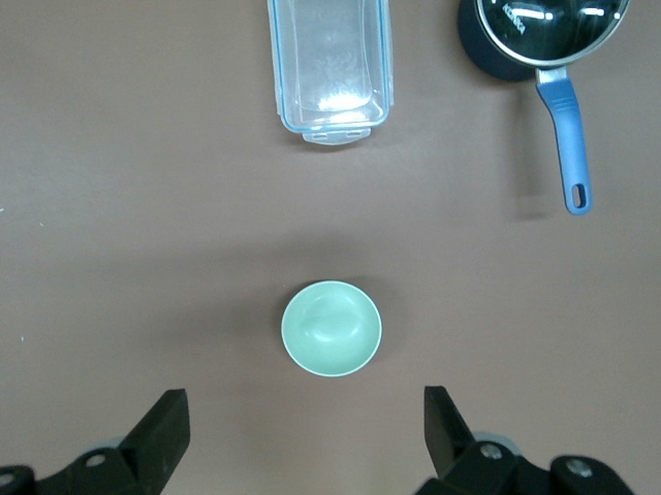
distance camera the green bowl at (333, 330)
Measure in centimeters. About 58.5 cm.
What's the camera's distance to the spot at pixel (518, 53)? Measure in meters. Maybe 0.466 m.
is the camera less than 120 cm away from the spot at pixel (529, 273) Yes
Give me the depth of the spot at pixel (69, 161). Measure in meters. It's roughly 0.560 m from the lens.
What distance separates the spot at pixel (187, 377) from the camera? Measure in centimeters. It's 60.8 cm away.
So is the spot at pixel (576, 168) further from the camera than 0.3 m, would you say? Yes
